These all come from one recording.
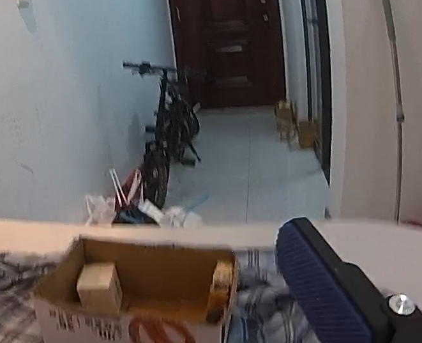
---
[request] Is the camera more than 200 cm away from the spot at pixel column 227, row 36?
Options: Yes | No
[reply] Yes
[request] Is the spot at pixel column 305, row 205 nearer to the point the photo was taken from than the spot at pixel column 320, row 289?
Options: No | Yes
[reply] No
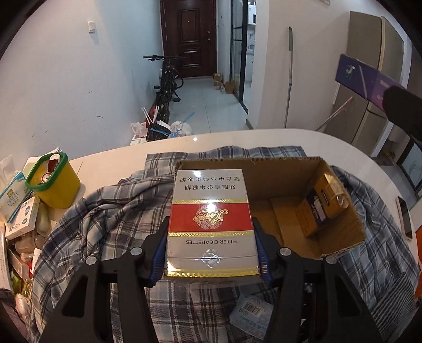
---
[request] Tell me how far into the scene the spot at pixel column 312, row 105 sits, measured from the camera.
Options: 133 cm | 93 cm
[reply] 133 cm
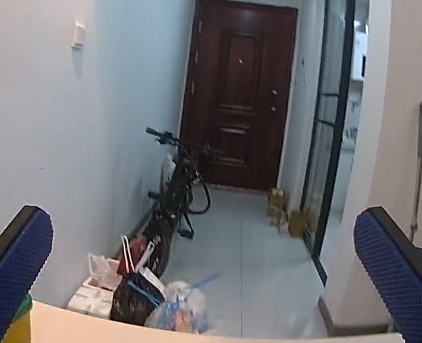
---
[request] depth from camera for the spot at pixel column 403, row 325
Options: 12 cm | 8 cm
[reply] 8 cm
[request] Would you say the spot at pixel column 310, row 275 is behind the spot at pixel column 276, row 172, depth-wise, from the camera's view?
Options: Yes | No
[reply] No
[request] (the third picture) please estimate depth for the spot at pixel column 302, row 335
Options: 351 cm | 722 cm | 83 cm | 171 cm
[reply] 171 cm
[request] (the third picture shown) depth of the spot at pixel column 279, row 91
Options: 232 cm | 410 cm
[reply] 410 cm
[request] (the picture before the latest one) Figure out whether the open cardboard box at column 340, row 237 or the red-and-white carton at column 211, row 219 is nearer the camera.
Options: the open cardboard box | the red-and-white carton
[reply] the red-and-white carton
